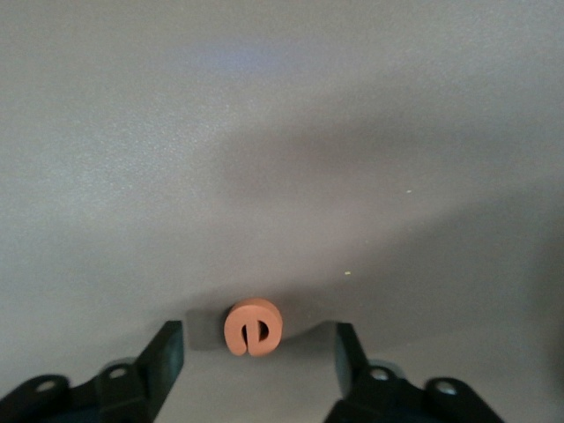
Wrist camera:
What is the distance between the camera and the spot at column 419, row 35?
About 13.1 cm.
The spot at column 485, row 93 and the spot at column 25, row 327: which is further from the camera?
The spot at column 25, row 327 is more distant.
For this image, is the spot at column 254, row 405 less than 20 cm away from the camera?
Yes
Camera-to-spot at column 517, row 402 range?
Somewhere near 16.0 cm.
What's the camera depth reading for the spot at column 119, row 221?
The camera is 15.1 cm from the spot at column 119, row 221.
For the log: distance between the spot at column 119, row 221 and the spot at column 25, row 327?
About 7.5 cm.
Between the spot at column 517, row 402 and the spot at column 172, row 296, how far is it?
17.0 cm or so.
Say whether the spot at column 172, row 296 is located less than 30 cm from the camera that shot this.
Yes
